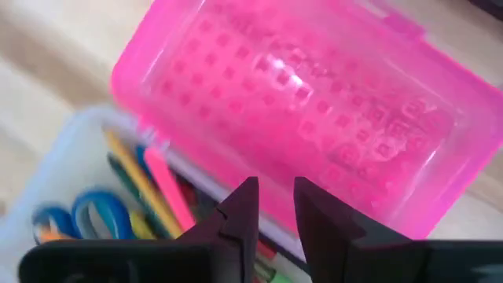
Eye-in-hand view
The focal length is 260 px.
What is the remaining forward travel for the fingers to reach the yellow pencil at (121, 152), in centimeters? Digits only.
6.3
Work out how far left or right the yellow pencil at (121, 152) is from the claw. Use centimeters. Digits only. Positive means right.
-9.9
